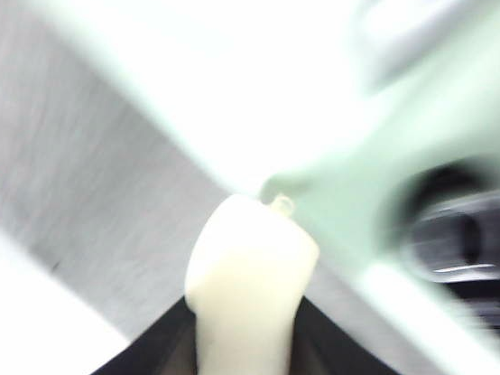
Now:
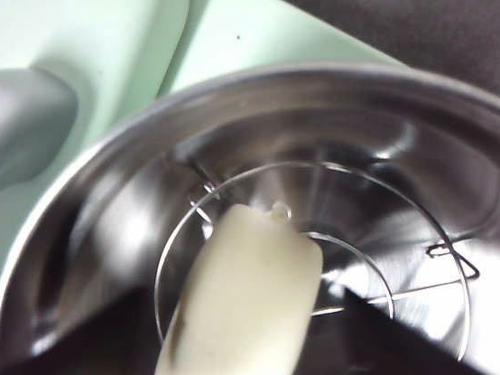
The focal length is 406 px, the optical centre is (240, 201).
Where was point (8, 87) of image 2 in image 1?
out of view
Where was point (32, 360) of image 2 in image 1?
on the gripper
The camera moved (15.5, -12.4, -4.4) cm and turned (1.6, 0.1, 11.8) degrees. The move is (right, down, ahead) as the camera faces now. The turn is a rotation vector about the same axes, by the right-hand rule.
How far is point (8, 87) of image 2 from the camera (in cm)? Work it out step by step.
Match in image 1: out of view, so can't triangulate
Estimated depth ≈ 11.9 cm
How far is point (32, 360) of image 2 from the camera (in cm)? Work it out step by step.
Match in image 1: it moves with the camera, so can't triangulate
Estimated depth ≈ 8.1 cm
